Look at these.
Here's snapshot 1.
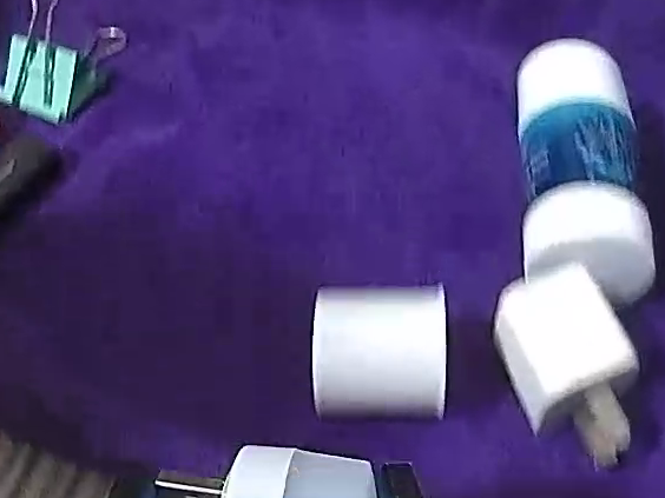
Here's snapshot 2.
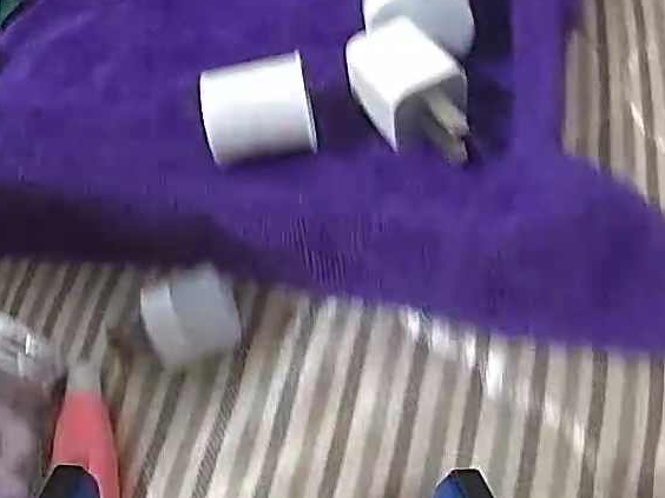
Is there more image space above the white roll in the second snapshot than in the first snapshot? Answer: no
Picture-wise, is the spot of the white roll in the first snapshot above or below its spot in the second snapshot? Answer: below
